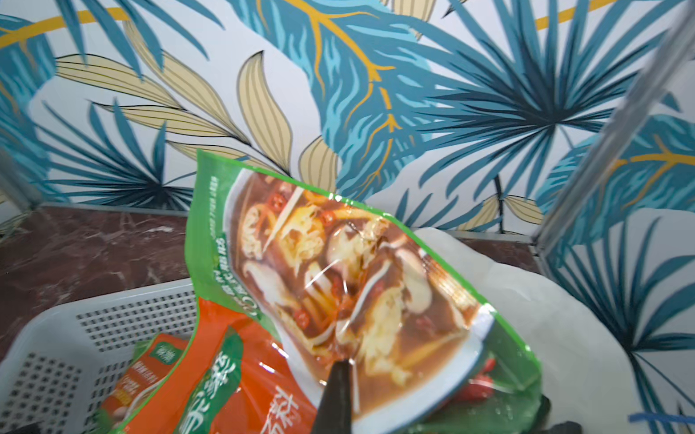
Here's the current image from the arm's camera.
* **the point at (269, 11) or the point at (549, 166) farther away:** The point at (549, 166)
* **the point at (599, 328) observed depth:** 260 mm
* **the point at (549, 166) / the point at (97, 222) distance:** 964 mm
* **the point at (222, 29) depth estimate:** 467 mm
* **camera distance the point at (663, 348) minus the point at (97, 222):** -262 mm
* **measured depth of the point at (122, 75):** 528 mm
